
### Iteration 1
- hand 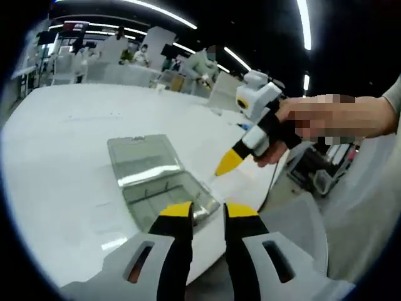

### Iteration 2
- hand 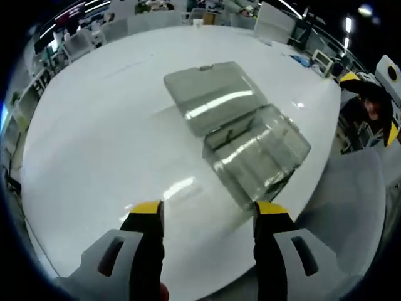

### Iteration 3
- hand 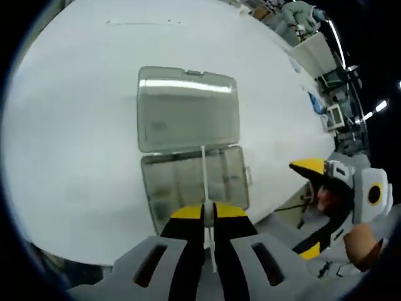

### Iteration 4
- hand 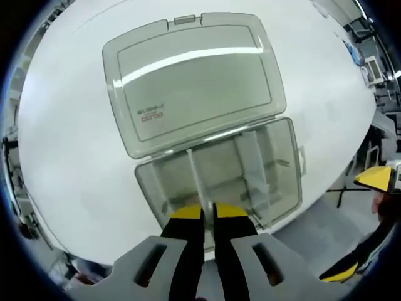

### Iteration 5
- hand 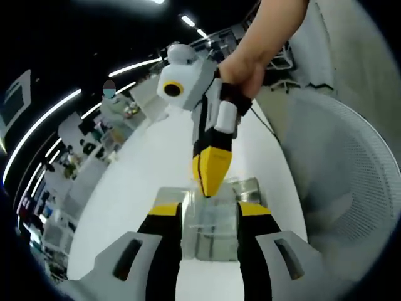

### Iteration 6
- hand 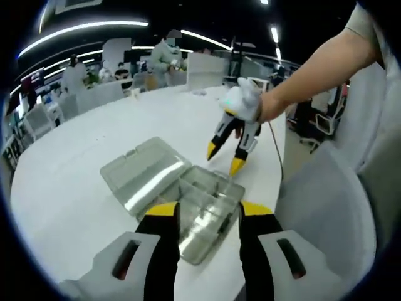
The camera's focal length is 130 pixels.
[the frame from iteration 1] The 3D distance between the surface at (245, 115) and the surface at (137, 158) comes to 1730 mm.
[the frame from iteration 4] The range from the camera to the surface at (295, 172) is 129 mm.
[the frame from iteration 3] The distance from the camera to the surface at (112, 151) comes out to 174 mm.
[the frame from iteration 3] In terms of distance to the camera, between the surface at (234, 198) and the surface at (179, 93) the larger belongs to the surface at (234, 198).
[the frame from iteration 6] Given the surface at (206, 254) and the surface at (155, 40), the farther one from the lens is the surface at (155, 40).
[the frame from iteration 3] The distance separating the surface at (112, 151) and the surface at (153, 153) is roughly 79 mm.
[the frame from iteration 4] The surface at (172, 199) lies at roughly 154 mm from the camera.
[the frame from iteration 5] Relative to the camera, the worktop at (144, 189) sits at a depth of 461 mm.
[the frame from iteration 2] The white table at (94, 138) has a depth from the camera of 195 mm.
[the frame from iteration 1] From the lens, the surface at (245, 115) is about 1783 mm away.
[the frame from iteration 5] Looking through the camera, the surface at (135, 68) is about 3657 mm away.
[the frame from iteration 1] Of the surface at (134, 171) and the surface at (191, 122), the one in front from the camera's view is the surface at (134, 171).
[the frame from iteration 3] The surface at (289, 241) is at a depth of 204 mm.
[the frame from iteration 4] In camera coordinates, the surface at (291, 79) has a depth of 170 mm.
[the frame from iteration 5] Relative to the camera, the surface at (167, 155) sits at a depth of 567 mm.
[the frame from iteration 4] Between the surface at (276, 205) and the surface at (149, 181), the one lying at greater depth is the surface at (276, 205).
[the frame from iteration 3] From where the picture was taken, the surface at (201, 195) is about 228 mm away.
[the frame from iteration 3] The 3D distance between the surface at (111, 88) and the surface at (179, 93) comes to 138 mm.
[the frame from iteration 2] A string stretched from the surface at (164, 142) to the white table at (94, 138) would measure 154 mm.
